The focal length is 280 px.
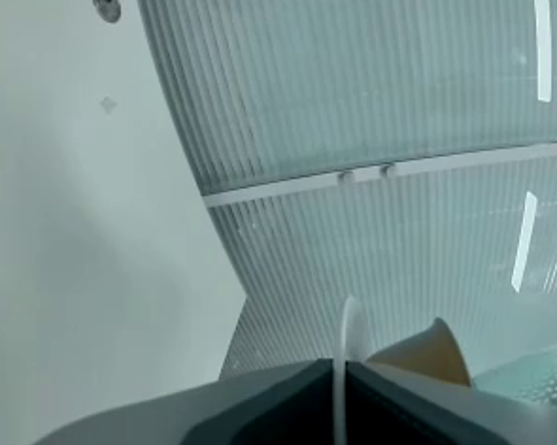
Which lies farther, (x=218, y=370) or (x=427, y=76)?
(x=218, y=370)

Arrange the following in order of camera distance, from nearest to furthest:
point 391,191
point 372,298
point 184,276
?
point 184,276
point 391,191
point 372,298

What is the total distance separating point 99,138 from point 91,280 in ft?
0.658

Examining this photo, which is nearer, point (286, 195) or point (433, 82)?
point (433, 82)

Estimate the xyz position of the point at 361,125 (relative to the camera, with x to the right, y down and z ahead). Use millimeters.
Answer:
(172, -211, 574)

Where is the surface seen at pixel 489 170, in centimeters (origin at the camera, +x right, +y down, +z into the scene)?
(48.9, -12.8, 54.8)

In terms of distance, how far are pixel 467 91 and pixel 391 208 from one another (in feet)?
1.043

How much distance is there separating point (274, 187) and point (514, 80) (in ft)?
1.951

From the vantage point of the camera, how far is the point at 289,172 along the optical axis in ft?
2.160

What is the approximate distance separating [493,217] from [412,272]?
0.874ft

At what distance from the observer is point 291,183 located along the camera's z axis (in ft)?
2.152

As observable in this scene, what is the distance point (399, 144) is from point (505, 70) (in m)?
0.287

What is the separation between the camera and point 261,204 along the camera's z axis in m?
0.707

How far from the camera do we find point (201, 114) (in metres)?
0.630

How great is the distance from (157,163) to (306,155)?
309 millimetres

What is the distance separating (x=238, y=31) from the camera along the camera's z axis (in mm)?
528

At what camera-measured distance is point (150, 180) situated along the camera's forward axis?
49.8cm

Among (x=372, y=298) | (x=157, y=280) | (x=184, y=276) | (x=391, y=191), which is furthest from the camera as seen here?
(x=372, y=298)

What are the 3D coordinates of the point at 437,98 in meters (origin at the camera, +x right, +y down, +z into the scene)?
(0.322, -0.266, 0.509)

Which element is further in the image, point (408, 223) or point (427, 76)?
point (408, 223)

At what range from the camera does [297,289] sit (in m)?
0.821

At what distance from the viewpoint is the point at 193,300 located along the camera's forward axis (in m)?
0.562

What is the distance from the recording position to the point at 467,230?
2.071ft
